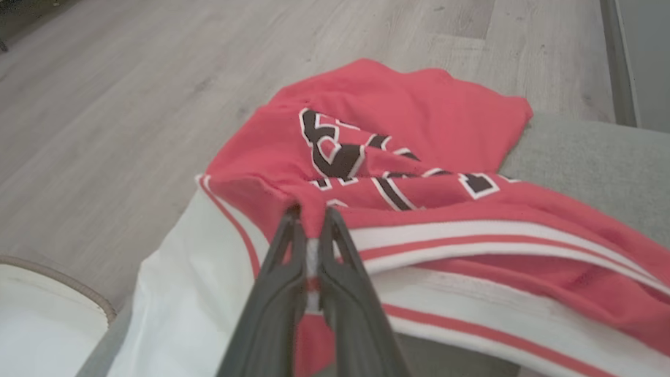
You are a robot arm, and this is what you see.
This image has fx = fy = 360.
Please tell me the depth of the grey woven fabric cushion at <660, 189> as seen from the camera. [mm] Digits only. 208
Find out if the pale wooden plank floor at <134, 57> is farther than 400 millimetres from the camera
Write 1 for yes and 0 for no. 1
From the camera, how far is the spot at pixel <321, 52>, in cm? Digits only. 99.0
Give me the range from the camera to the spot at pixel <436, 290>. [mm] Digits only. 125
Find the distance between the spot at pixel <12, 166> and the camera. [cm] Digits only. 78.7
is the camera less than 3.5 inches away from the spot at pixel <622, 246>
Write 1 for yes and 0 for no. 0
